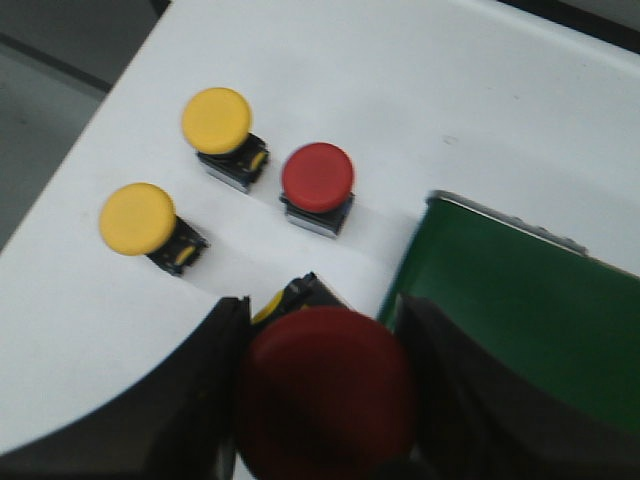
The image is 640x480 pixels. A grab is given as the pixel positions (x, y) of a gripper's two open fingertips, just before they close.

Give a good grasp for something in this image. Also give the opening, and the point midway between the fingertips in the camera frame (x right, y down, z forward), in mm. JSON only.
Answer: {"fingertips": [[120, 277], [189, 189]], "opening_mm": 61, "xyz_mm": [-93, 8, 277]}

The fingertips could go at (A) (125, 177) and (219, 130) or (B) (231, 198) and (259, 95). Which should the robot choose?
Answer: B

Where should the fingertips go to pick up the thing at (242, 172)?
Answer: [[180, 164], [274, 121]]

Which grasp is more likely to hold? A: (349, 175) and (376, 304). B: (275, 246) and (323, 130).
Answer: B

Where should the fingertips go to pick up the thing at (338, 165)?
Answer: [[266, 197], [369, 188]]

